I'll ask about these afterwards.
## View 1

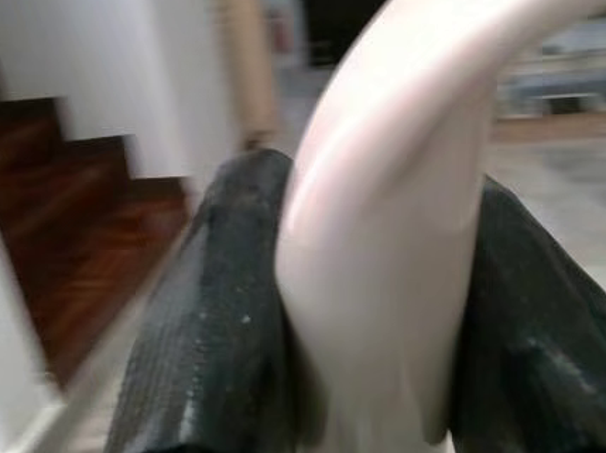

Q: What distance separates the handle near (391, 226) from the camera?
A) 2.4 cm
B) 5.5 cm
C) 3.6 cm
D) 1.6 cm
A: B
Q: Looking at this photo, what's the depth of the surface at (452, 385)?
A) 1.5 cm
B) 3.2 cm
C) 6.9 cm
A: C
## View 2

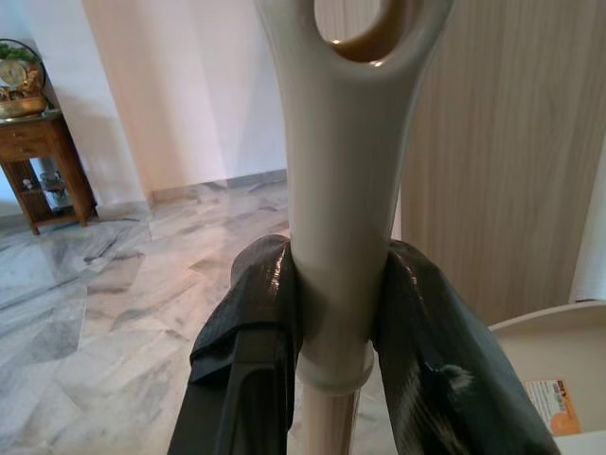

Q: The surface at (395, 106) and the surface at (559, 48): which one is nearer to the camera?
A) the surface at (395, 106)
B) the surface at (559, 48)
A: A
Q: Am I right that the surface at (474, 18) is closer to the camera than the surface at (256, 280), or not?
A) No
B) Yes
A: A
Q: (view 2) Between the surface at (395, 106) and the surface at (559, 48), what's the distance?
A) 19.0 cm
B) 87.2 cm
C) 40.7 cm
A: B
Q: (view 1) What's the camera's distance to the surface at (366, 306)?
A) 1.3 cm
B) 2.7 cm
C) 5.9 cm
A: C
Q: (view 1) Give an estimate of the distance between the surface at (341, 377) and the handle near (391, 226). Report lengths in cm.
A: 1.8 cm
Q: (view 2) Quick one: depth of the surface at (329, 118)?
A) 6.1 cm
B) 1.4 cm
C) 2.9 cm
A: A
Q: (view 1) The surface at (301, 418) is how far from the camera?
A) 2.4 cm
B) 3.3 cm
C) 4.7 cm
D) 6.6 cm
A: D
